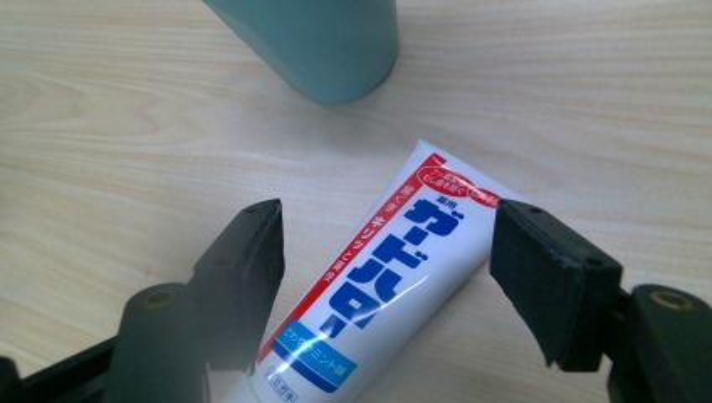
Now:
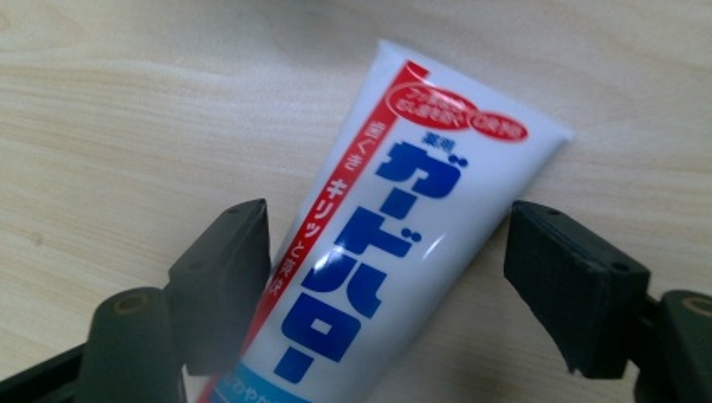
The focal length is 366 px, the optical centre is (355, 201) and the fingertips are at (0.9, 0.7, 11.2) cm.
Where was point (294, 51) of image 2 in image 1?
[345, 146]
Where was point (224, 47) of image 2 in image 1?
[298, 144]
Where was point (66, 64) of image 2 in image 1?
[190, 153]
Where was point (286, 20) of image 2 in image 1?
[341, 128]
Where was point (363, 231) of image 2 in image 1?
[391, 249]
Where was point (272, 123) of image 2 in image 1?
[328, 190]
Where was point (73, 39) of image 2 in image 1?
[198, 138]
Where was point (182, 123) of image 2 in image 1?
[265, 190]
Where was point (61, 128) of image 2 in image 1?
[179, 193]
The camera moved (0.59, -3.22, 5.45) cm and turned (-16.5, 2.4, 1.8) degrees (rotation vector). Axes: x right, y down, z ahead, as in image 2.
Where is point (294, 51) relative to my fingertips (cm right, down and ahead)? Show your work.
Same point in image 1: (345, 146)
Lens distortion: small
Corrected for the turn = (345, 146) rotated by (16.5, -2.4, -1.8) degrees = (324, 30)
Parallax in x = 324 - 294 = 30 px
Pixels from centre = 324 - 355 = -31 px
Depth = (focal length * move right - pixels from centre * move ahead) / parallax = (366 * 0.59 - (-31) * 5.45) / 30 = (215.94 - (-168.95)) / 30 = 384.89 / 30 = 12.8 cm
Right of the camera = (x - centre x) * depth / focal length = (294 - 355) * 12.8 / 366 = -2.1 cm
Down from the camera = (y - centre y) * depth / focal length = (51 - 201) * 12.8 / 366 = -5.2 cm
Offset = (right, down, depth) - fingertips = (-2.1, -5.2, 12.8) - (0.9, 0.7, 11.2) = (-3.0, -5.9, 1.6) cm
Would the fingertips close on that exact spot? no
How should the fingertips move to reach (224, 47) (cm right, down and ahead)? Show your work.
Same point in image 1: (298, 144)
Lens distortion: small
Corrected for the turn = (298, 144) rotated by (16.5, -2.4, -1.8) degrees = (272, 29)
Parallax in x = 272 - 224 = 48 px
Pixels from centre = 272 - 355 = -83 px
Depth = (focal length * move right - pixels from centre * move ahead) / parallax = (366 * 0.59 - (-83) * 5.45) / 48 = (215.94 - (-452.35)) / 48 = 668.29 / 48 = 13.9 cm
Right of the camera = (x - centre x) * depth / focal length = (224 - 355) * 13.9 / 366 = -5.0 cm
Down from the camera = (y - centre y) * depth / focal length = (47 - 201) * 13.9 / 366 = -5.8 cm
Offset = (right, down, depth) - fingertips = (-5.0, -5.8, 13.9) - (0.9, 0.7, 11.2) = (-5.9, -6.5, 2.7) cm
Would the fingertips close on that exact spot? no
